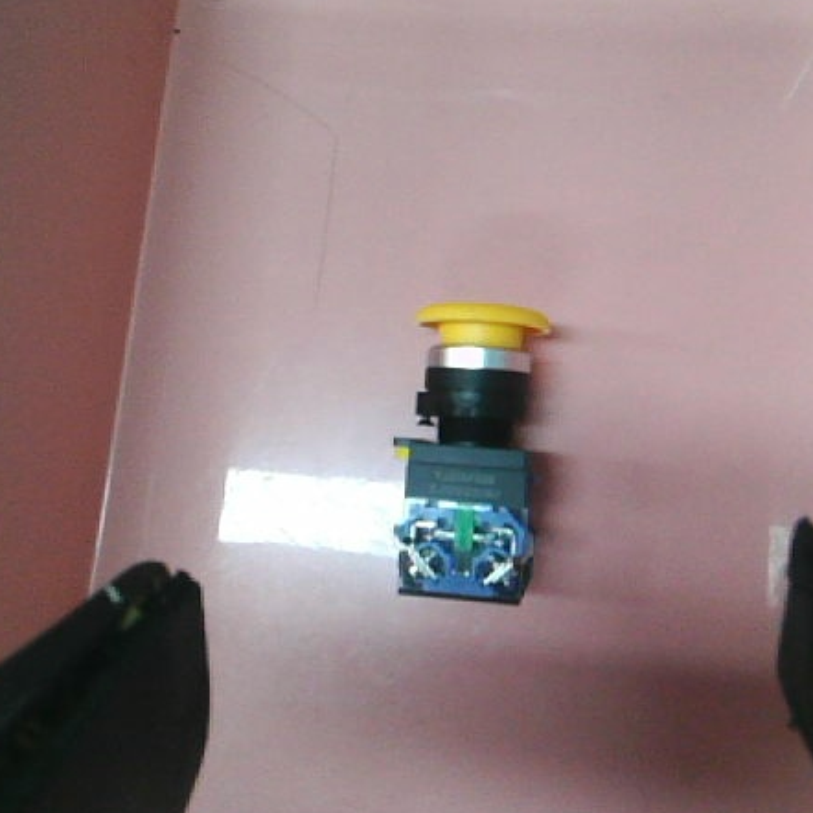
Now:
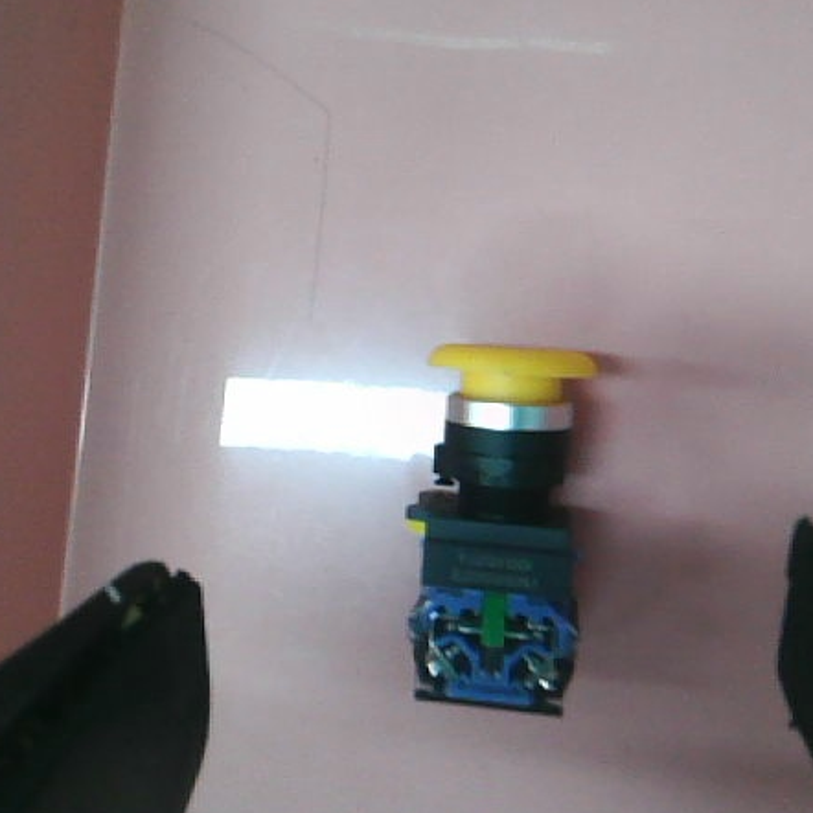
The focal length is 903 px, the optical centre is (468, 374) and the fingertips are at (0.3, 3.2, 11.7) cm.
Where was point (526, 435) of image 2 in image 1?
[492, 372]
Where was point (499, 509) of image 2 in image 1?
[469, 437]
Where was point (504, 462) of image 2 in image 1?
[474, 395]
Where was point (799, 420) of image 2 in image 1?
[723, 376]
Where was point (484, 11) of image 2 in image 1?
[470, 56]
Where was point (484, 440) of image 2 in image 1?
[457, 377]
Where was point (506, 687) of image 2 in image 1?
[473, 582]
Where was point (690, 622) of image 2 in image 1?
[633, 548]
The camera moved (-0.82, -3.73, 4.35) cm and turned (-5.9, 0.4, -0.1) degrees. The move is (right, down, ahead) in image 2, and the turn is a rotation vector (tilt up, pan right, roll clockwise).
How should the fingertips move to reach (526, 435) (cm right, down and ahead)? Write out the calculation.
Match in image 1: (492, 372)
Lens distortion: small
With the camera's turn undone = (492, 372) rotated by (5.9, -0.4, 0.1) degrees = (486, 279)
Parallax in y = 279 - 435 = -156 px
Pixels from centre = 279 - 374 = -95 px
Depth = (focal length × move down - pixels from centre × move ahead) / parallax = (903 × (-3.73) - (-95) × 4.35) / (-156) = (-3368.19 - (-413.25)) / (-156) = -2954.94 / (-156) = 18.9 cm
Right of the camera = (x - centre x) × depth / focal length = (526 - 468) × 18.9 / 903 = 1.2 cm
Down from the camera = (y - centre y) × depth / focal length = (435 - 374) × 18.9 / 903 = 1.3 cm
Offset = (right, down, depth) - fingertips = (1.2, 1.3, 18.9) - (0.3, 3.2, 11.7) = (0.9, -1.9, 7.2) cm
If I closed now, would that point be between the fingertips? no
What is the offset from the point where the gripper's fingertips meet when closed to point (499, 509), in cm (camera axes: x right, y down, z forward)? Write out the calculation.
Match in image 1: (469, 437)
Lens distortion: small
With the camera's turn undone = (469, 437) rotated by (5.9, -0.4, 0.1) degrees = (463, 344)
Parallax in y = 344 - 509 = -165 px
Pixels from centre = 344 - 374 = -30 px
Depth = (focal length × move down - pixels from centre × move ahead) / parallax = (903 × (-3.73) - (-30) × 4.35) / (-165) = (-3368.19 - (-130.5)) / (-165) = -3237.69 / (-165) = 19.6 cm
Right of the camera = (x - centre x) × depth / focal length = (499 - 468) × 19.6 / 903 = 0.7 cm
Down from the camera = (y - centre y) × depth / focal length = (509 - 374) × 19.6 / 903 = 2.9 cm
Offset = (right, down, depth) - fingertips = (0.7, 2.9, 19.6) - (0.3, 3.2, 11.7) = (0.4, -0.3, 7.9) cm
If I closed now, would that point be between the fingertips? no
